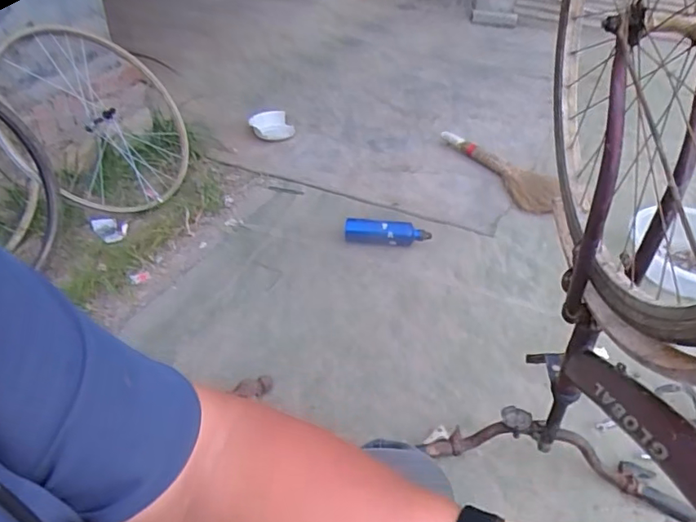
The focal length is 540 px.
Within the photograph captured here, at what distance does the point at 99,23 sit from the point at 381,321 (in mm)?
1302

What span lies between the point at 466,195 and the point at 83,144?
122.6cm

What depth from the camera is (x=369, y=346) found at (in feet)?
4.323

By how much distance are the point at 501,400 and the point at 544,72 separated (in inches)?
75.55

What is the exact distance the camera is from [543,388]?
1168 millimetres

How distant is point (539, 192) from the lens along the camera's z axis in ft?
5.481

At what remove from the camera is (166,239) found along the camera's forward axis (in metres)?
1.527

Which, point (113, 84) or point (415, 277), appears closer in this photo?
point (415, 277)

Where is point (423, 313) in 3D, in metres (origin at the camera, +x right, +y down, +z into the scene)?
(0.196, 0.137, 1.393)

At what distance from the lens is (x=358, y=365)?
123.9 cm

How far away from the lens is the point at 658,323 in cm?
53.5

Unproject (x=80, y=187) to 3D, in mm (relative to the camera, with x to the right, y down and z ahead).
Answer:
(-825, -229, 1695)

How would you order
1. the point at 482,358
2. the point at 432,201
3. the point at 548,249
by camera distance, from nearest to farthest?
1. the point at 482,358
2. the point at 548,249
3. the point at 432,201

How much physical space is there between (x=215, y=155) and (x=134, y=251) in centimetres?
65.5

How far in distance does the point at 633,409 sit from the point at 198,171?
1660mm

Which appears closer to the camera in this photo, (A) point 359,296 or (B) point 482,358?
(B) point 482,358

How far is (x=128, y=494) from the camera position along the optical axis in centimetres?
26.9

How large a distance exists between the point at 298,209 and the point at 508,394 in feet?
2.898

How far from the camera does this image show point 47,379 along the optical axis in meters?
0.234

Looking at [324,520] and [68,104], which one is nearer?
[324,520]

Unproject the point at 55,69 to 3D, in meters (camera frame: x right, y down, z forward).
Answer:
(-0.855, -0.560, 1.598)

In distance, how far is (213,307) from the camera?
4.579ft

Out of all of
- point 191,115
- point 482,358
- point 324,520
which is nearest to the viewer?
point 324,520
